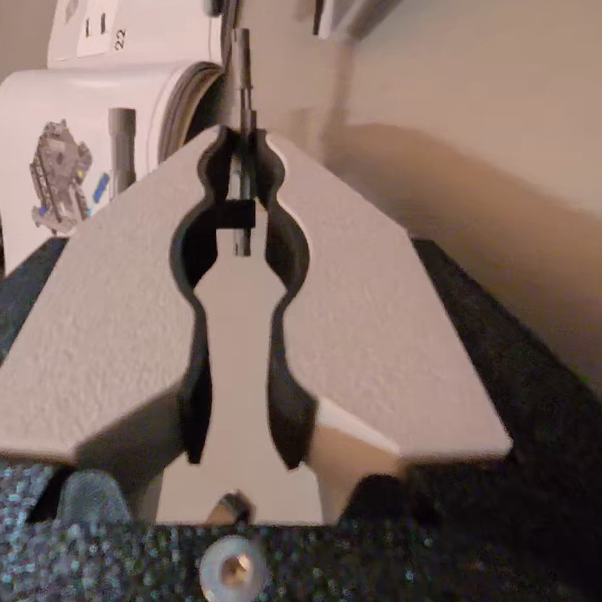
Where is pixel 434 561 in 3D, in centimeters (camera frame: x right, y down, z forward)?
(1.2, 2.2, 5.8)

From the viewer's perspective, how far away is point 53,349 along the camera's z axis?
2.96 inches

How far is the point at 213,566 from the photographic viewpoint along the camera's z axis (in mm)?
56

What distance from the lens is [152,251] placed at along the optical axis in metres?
0.091

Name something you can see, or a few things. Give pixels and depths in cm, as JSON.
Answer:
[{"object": "black axle", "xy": [241, 105], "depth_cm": 13.9}]

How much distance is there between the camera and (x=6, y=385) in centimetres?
7.1

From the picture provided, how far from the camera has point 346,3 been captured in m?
0.138

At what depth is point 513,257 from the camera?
137 mm

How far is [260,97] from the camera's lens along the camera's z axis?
0.586ft

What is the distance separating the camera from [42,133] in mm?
215

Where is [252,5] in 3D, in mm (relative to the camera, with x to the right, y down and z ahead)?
(-17, -107, 180)
